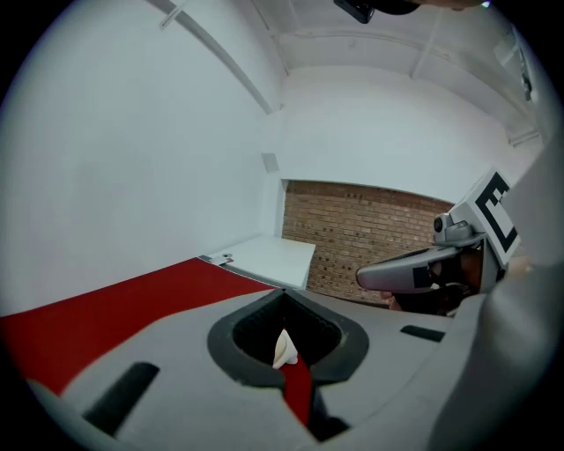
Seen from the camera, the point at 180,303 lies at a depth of 38.2 cm.
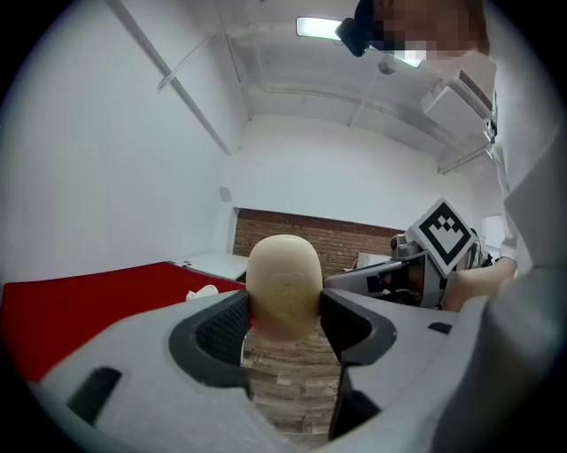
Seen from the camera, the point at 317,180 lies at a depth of 191.5 cm.
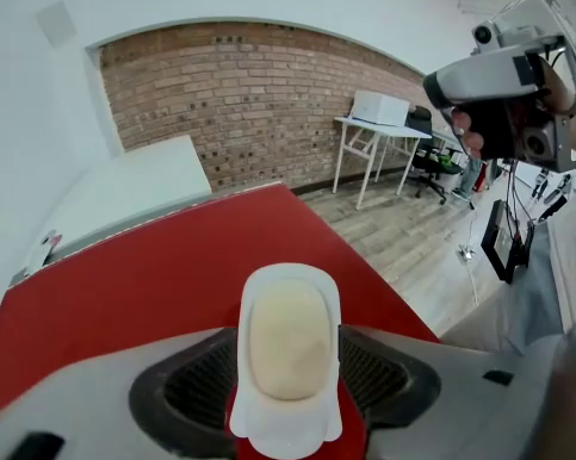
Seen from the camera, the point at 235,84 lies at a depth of 107.5 cm.
